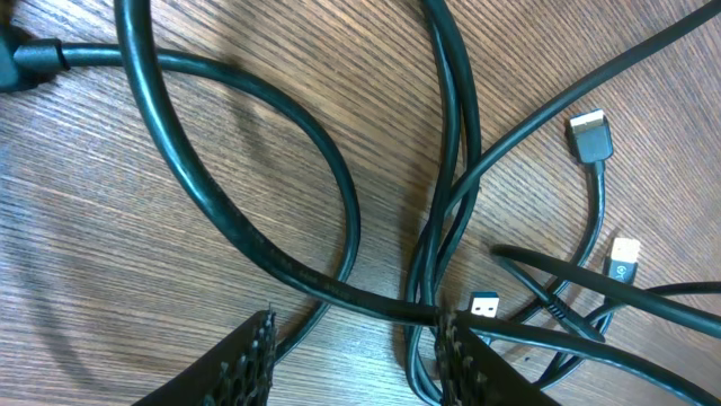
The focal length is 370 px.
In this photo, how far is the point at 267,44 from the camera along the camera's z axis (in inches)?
4.28

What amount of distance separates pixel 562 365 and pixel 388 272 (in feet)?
0.456

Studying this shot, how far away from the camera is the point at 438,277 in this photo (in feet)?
0.529

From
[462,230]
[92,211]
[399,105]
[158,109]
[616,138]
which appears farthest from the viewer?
[616,138]

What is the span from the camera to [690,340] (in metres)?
0.313

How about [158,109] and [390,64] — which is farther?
[390,64]

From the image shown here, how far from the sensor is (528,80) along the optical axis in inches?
5.84

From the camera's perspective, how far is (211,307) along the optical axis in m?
0.134

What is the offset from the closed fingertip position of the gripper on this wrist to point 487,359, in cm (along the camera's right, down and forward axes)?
(2.5, -0.4, -2.6)

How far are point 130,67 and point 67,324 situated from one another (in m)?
0.101

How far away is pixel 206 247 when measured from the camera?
0.125 meters

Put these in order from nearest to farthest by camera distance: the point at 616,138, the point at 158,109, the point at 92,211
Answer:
the point at 158,109
the point at 92,211
the point at 616,138

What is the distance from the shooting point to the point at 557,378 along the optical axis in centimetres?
21.6

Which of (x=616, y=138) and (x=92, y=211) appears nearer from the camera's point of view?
(x=92, y=211)

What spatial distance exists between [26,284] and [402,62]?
13.8 cm

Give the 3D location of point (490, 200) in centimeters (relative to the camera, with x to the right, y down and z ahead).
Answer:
(5.9, -0.2, 16.6)

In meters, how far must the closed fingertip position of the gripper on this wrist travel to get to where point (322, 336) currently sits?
0.070

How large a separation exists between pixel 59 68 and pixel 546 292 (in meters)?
0.222

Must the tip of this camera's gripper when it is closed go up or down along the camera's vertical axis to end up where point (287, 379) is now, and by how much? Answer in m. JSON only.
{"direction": "down", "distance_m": 0.044}

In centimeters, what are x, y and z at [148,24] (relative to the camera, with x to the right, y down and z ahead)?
(-3.7, -3.1, 6.2)

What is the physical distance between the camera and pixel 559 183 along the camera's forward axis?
178 millimetres

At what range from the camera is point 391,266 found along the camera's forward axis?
159 millimetres

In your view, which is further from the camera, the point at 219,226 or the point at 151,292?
the point at 151,292

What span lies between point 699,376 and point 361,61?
0.455 metres

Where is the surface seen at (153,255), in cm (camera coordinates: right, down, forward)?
(-6.8, 1.7, 12.0)

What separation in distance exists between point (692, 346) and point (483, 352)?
379 mm

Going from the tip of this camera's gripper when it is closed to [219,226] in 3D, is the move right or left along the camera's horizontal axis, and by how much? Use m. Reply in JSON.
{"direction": "left", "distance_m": 0.027}
